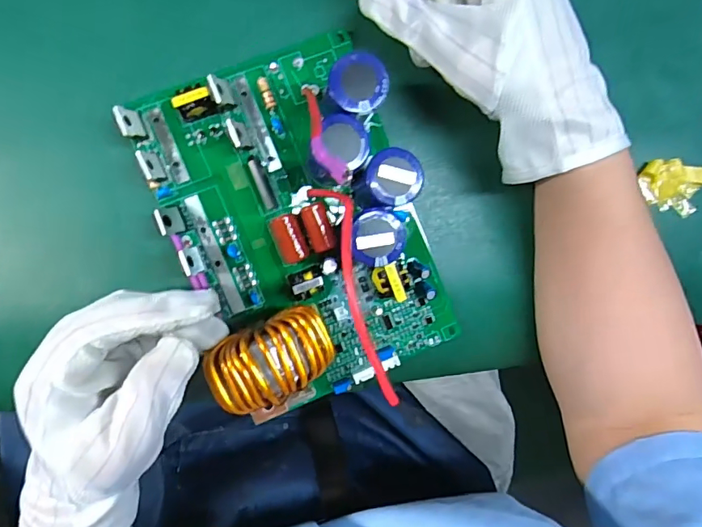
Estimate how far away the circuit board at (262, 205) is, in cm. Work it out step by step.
Edges: (232, 68), (344, 393)
Real size: about 18.0 cm
Apparent size = sqrt((344 - 232)^2 + (393 - 68)^2) = 344 px
Focal length: about 480 px
Depth = focal length * real size / apparent size = 480 * 18.0 / 344 = 25.1 cm
